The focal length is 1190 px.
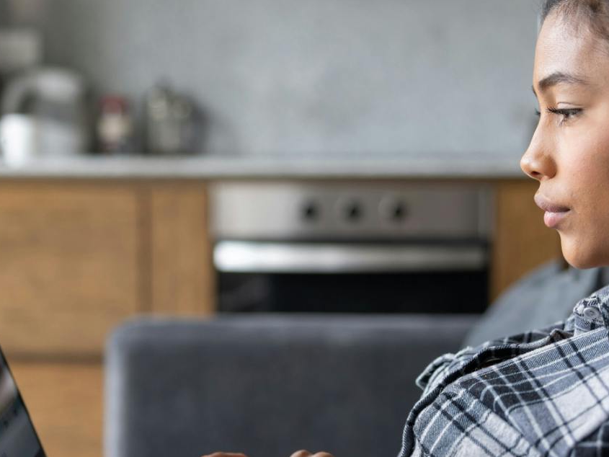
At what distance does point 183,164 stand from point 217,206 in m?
0.12

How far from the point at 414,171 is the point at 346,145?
730 millimetres

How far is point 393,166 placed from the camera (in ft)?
8.60

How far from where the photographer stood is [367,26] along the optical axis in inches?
130

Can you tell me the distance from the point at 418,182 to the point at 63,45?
4.11ft

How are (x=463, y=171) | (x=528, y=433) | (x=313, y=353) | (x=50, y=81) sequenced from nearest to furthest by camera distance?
1. (x=528, y=433)
2. (x=313, y=353)
3. (x=463, y=171)
4. (x=50, y=81)

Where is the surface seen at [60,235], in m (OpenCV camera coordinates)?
(-0.56, 0.02, 2.73)

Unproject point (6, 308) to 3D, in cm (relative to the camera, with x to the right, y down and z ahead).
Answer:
(-69, 18, 274)

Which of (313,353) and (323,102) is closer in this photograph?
(313,353)

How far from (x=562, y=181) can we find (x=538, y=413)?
17 centimetres

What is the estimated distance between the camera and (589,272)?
144 centimetres

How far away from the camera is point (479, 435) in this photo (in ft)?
2.76

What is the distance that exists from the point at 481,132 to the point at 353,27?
0.46 meters

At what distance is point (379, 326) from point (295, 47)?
5.45ft

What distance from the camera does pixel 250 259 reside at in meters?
2.69

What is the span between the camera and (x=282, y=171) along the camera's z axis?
8.68ft

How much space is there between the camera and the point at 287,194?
8.73 ft

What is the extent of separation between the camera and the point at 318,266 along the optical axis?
8.79 ft

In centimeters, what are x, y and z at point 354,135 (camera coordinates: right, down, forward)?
(14, -26, 333)

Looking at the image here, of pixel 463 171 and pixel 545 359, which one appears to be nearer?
pixel 545 359

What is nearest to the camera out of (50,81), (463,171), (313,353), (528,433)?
(528,433)

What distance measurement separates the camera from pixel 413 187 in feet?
8.67

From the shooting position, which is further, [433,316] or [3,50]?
[3,50]
